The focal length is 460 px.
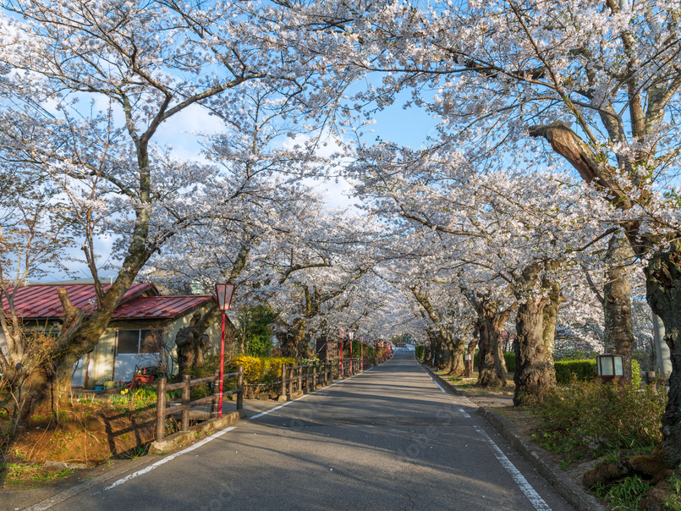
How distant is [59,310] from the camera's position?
64.3 ft

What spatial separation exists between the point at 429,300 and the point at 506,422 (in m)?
21.8

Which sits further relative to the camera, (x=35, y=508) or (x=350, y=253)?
(x=350, y=253)

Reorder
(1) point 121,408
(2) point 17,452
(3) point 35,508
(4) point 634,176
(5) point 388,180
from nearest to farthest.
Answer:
(3) point 35,508 < (4) point 634,176 < (2) point 17,452 < (1) point 121,408 < (5) point 388,180

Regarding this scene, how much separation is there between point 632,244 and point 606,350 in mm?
5205

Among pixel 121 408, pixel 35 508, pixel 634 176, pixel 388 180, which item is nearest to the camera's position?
pixel 35 508

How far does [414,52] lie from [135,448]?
7339 mm

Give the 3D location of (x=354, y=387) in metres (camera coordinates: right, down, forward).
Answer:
(0.62, 5.79, 20.33)

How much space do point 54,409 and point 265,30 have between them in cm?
690

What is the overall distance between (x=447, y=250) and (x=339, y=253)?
3.67 m

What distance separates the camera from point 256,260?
840 inches

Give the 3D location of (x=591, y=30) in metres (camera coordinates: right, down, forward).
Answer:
(3.44, -3.09, 6.16)

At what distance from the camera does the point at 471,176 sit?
34.3 feet

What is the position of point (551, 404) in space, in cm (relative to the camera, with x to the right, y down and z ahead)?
(371, 263, 796)

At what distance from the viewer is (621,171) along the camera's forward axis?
238 inches

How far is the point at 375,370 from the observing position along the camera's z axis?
4217 centimetres

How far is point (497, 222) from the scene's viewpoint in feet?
40.0

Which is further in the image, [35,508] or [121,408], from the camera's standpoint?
[121,408]

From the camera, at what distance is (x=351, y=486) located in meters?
5.28

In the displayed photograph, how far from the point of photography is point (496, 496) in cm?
486

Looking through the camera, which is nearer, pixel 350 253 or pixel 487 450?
pixel 487 450

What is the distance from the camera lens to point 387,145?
9.60 meters

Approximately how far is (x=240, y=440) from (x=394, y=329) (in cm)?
4506
